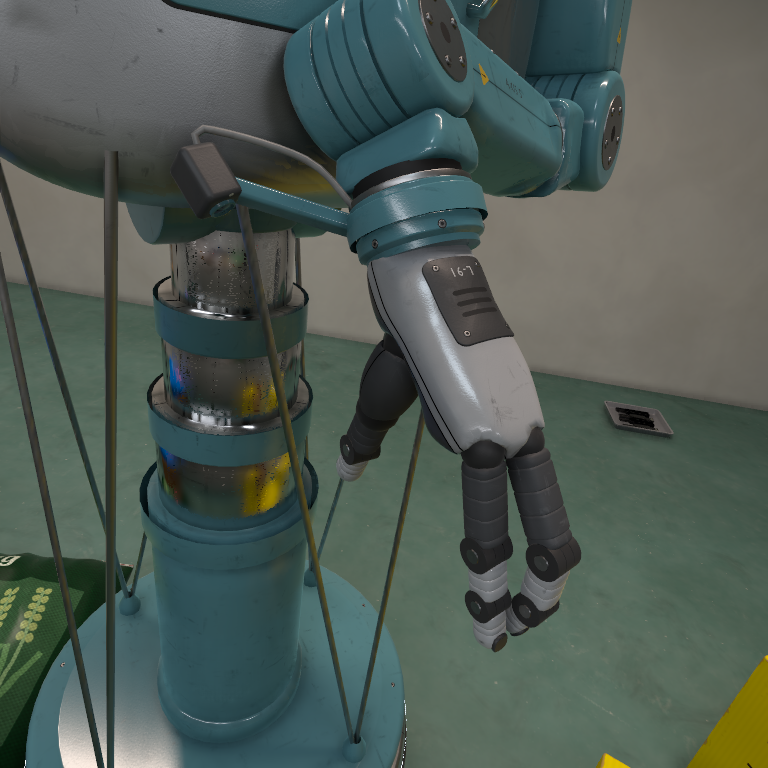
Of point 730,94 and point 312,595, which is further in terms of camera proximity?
point 730,94

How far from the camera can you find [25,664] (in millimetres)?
800

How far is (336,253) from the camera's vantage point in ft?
7.13

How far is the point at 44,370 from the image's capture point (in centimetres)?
179.7

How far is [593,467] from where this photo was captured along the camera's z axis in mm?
1720

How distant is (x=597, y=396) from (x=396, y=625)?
1403mm

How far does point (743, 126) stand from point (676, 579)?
4.875ft

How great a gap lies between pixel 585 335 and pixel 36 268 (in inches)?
91.07

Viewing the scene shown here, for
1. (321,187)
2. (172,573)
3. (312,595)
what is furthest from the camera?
(312,595)

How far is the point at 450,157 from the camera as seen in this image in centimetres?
23.8

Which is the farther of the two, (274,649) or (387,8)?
(274,649)

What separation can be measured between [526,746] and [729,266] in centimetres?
182.2

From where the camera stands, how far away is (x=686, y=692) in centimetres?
106.8

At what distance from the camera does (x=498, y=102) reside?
0.976ft

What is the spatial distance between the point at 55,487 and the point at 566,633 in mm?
1218

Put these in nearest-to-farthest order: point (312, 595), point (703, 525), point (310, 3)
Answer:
point (310, 3) → point (312, 595) → point (703, 525)

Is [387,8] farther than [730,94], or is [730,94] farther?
[730,94]

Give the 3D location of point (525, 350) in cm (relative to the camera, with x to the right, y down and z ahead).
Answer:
(58.0, -13.7, 226.3)

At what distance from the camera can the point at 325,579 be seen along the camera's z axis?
853 mm

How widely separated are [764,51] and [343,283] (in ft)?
5.16

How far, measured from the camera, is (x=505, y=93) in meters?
0.31

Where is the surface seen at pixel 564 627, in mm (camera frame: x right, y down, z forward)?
(381, 514, 1166)

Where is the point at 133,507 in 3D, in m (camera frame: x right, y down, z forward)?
(-0.594, 0.293, 1.308)
